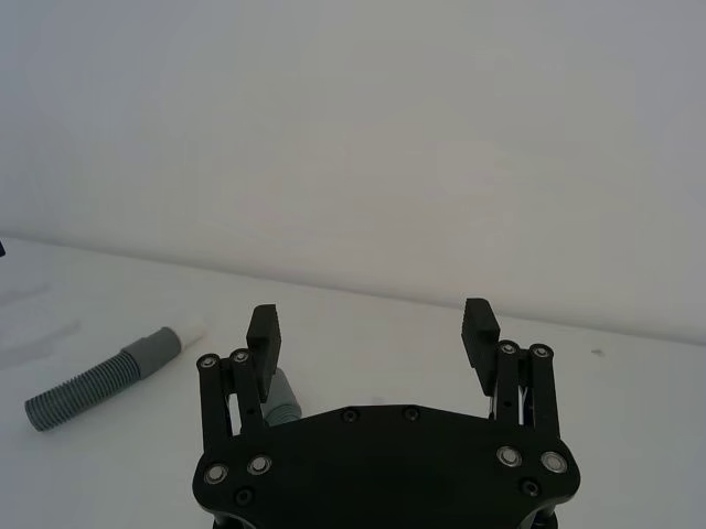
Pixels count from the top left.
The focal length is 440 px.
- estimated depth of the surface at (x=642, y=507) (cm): 25.8
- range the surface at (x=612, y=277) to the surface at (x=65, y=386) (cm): 44.9
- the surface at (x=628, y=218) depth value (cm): 36.3
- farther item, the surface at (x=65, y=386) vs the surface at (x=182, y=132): surface at (x=182, y=132)
